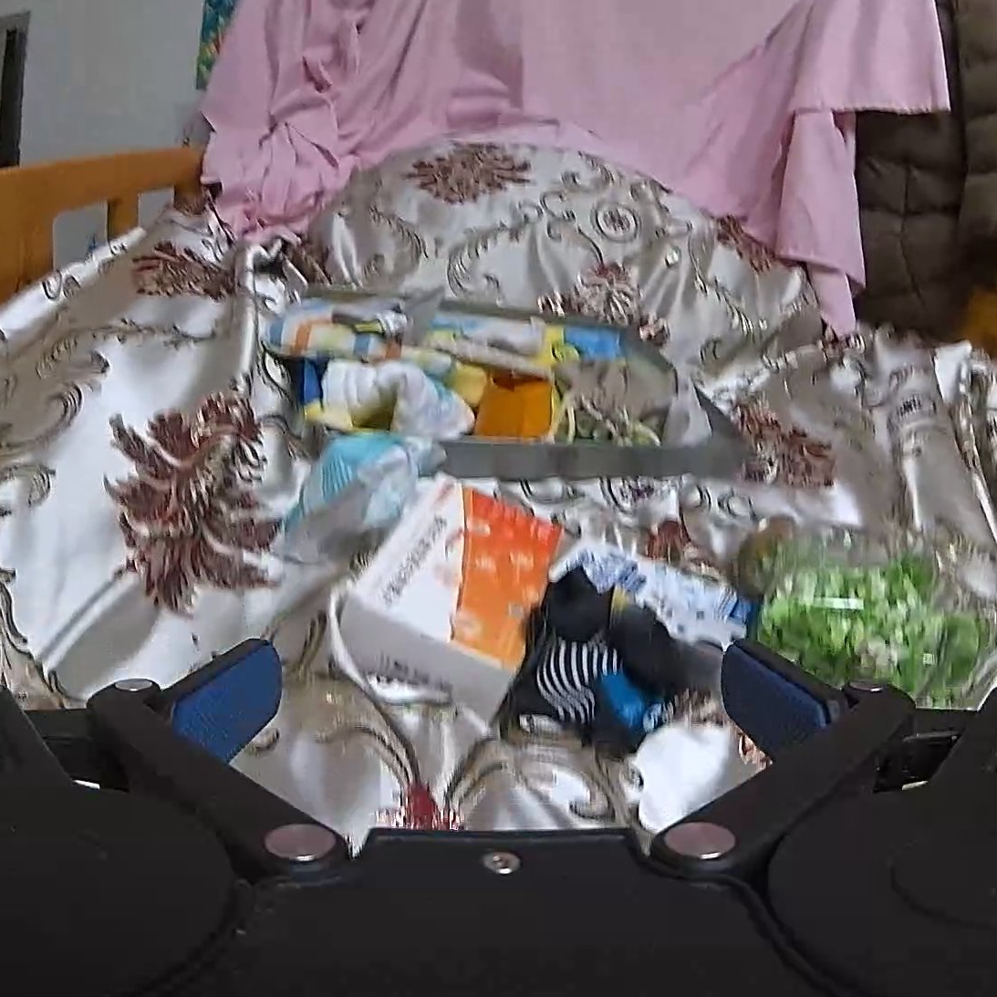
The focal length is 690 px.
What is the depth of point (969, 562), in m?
0.414
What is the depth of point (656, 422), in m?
0.573
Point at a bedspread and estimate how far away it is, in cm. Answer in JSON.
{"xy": [55, 513], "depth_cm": 26.9}
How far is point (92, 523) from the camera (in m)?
0.279
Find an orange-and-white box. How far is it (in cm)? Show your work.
Location: (440, 607)
Opposite edges: (371, 561), (524, 624)
Size in pixels = √((524 - 371)² + (624 - 561)²) = 165 px
Real size ≈ 7.3 cm
Depth = focal length · real size / size in pixels = 690 · 7.3 / 165 = 30.5 cm
